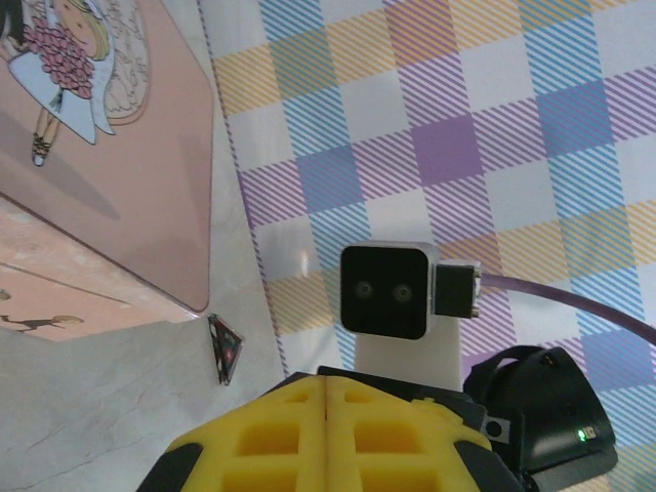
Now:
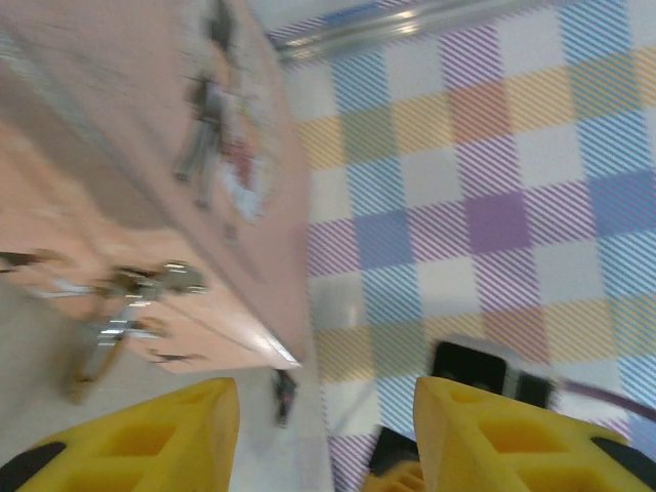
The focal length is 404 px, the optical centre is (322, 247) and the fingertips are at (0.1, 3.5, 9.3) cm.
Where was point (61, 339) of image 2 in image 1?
out of view
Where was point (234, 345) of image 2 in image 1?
[104, 300]
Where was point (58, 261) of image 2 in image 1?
out of view
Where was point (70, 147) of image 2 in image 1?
out of view
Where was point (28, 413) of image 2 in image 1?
out of view
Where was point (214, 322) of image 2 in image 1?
[52, 272]
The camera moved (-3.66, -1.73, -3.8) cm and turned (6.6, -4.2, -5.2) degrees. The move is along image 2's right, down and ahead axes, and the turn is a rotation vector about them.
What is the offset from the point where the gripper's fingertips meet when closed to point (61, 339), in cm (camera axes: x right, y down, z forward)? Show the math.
Same point in image 1: out of view, so can't triangulate
Depth: about 18.0 cm
Right of the camera: about -11.8 cm
Down from the camera: about 4.2 cm
Offset = (right, down, depth) - fingertips = (-11.8, 4.2, 18.0) - (0.1, 3.5, 9.3) = (-11.9, 0.7, 8.7) cm
Between the fingers? no
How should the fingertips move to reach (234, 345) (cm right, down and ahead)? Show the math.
Same point in image 1: (104, 300)
Lens distortion: small
Corrected for the turn = (104, 300) rotated by (-6.6, 4.2, 5.2) degrees = (131, 327)
Disparity in x = 131 - 234 = -103 px
Pixels from centre = 131 - 322 = -191 px
Depth = (focal length * move right - pixels from centre * move ahead) / disparity = (404 * (-3.66) - (-191) * (-3.8)) / (-103) = (-1478.64 - 725.8) / (-103) = -2204.44 / (-103) = 21.4 cm
Right of the camera = (x - centre x) * depth / focal length = (234 - 322) * 21.4 / 404 = -4.7 cm
Down from the camera = (y - centre y) * depth / focal length = (345 - 247) * 21.4 / 404 = 5.2 cm
Offset = (right, down, depth) - fingertips = (-4.7, 5.2, 21.4) - (0.1, 3.5, 9.3) = (-4.8, 1.7, 12.1) cm
Between the fingers? no
